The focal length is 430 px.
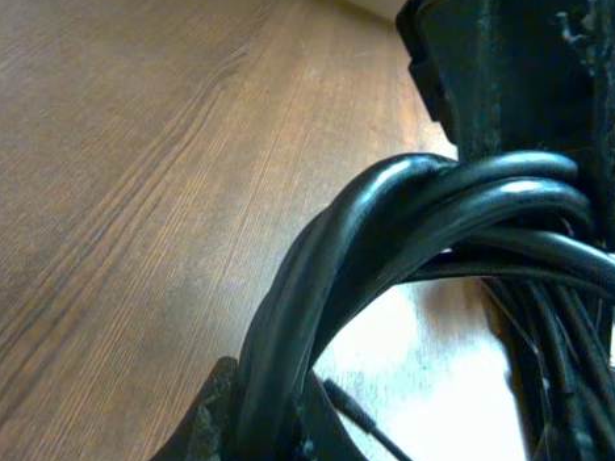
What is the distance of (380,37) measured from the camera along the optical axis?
74.2cm

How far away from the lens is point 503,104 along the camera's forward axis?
114 millimetres

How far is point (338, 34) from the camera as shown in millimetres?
681

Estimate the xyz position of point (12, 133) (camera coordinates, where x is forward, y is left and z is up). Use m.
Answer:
(0.311, 0.229, 0.076)

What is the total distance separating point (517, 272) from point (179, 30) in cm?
51.5

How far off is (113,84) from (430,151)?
1.224 ft

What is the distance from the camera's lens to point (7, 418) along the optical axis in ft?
0.65

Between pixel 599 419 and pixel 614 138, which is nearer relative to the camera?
pixel 614 138

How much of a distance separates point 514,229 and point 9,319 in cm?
25.6

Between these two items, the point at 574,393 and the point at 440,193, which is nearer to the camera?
the point at 440,193

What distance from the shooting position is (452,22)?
0.12 metres

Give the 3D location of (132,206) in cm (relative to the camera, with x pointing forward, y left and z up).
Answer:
(31.1, 13.2, 1.8)

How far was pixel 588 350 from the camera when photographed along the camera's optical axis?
0.12 m

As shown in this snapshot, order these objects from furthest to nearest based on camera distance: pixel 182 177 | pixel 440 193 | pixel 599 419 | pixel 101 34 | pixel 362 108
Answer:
1. pixel 362 108
2. pixel 101 34
3. pixel 182 177
4. pixel 599 419
5. pixel 440 193

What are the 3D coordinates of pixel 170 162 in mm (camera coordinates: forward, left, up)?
(357, 118, 59)

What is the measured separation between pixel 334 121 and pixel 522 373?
0.32 meters

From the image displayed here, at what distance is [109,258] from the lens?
0.28 m

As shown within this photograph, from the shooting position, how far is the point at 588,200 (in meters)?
0.10

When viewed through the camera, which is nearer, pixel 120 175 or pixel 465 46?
pixel 465 46

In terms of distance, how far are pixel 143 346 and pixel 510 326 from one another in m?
0.31

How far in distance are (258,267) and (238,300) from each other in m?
0.04

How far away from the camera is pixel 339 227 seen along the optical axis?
0.266ft

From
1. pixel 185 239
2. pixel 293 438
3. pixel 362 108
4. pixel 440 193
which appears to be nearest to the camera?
pixel 293 438
